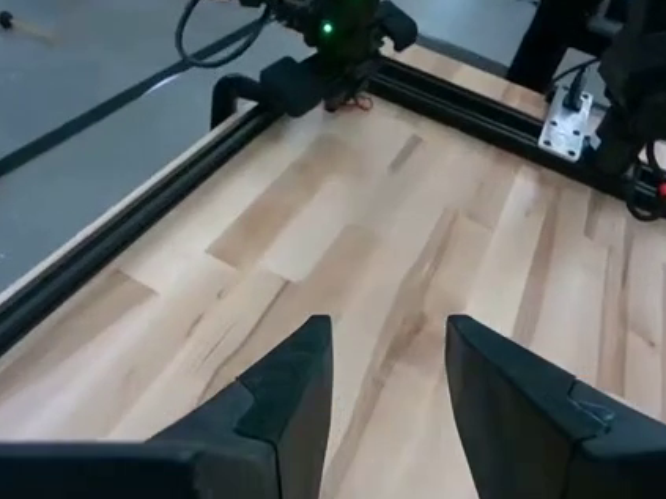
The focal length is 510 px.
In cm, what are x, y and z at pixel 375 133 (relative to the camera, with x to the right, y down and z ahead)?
(5.1, -13.8, 60.1)

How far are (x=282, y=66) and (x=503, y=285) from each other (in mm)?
326

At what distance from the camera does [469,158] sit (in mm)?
601

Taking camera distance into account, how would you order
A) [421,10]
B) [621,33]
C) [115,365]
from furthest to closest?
[421,10] > [621,33] > [115,365]

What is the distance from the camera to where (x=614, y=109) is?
562 millimetres

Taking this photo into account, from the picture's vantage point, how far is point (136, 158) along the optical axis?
1.783 metres

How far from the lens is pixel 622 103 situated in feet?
1.743

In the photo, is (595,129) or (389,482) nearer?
(389,482)

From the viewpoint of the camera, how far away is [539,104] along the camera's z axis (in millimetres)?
699

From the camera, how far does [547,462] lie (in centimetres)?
6.3

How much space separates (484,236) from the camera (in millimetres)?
511

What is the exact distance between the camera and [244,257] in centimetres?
44.2

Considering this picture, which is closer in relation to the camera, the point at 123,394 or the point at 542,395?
the point at 542,395

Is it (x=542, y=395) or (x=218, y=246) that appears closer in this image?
(x=542, y=395)

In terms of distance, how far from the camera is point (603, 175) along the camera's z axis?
0.593m

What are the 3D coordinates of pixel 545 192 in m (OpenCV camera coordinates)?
(0.245, -0.065, 0.580)

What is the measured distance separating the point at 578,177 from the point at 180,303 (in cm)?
48.0

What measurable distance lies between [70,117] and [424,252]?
1807 mm

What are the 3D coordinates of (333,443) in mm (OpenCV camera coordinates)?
(0, 132, 346)

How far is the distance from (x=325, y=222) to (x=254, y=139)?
140mm

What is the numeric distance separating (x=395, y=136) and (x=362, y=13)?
0.162 m

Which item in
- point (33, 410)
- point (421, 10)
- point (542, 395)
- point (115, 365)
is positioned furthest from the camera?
point (421, 10)

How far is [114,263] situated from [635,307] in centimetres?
47.4
